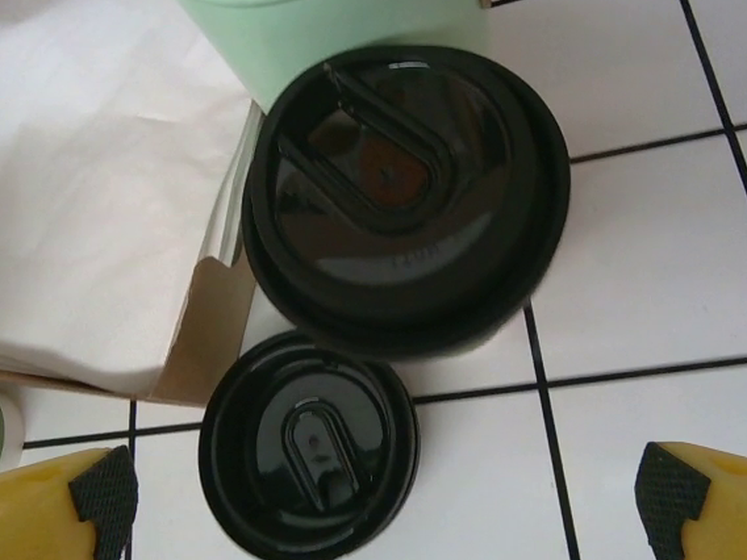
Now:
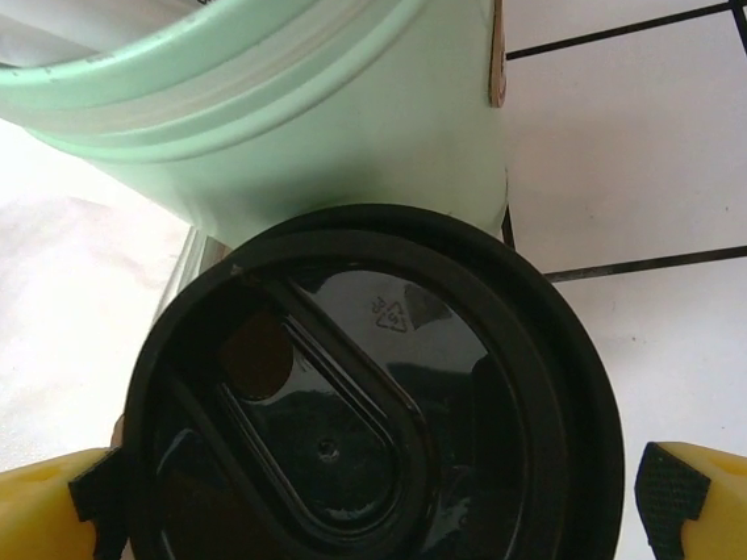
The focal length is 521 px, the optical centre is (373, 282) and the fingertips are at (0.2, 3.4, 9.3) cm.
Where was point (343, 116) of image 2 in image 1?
out of view
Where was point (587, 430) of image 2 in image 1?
[546, 159]
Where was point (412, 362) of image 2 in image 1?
[440, 115]
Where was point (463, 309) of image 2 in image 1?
[474, 83]
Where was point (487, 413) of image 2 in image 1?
[487, 139]
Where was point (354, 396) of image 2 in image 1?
[403, 140]
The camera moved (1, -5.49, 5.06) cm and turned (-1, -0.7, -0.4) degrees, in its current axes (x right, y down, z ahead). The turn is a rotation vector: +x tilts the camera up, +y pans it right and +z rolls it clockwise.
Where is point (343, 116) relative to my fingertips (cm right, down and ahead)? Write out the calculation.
In image 1: out of view, so can't triangulate
Estimated depth ≈ 8.7 cm
Right of the camera = (x - centre x) * depth / focal length = (343 - 373) * 8.7 / 521 = -0.5 cm
Down from the camera = (y - centre y) * depth / focal length = (116 - 282) * 8.7 / 521 = -2.8 cm
From the fingertips = (right, down, depth) - fingertips = (-0.5, -2.8, 8.7) - (0.2, 3.4, 9.3) = (-0.7, -6.2, -0.6) cm
Would the fingertips close on that exact spot? no
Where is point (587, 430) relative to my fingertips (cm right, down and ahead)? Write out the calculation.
In image 1: (546, 159)
Lens distortion: small
Without the rotation = (546, 159) rotated by (1, 0.7, 0.4) degrees = (555, 150)
Parallax in y = 150 - 430 = -280 px
Pixels from centre = 150 - 282 = -132 px
Depth = (focal length * move down - pixels from centre * move ahead) / parallax = (521 * (-5.49) - (-132) * 5.06) / (-280) = (-2860.29 - (-667.92)) / (-280) = -2192.37 / (-280) = 7.8 cm
Right of the camera = (x - centre x) * depth / focal length = (587 - 373) * 7.8 / 521 = 3.2 cm
Down from the camera = (y - centre y) * depth / focal length = (430 - 282) * 7.8 / 521 = 2.2 cm
From the fingertips = (right, down, depth) - fingertips = (3.2, 2.2, 7.8) - (0.2, 3.4, 9.3) = (3.0, -1.2, -1.5) cm
Would the fingertips close on that exact spot? maybe
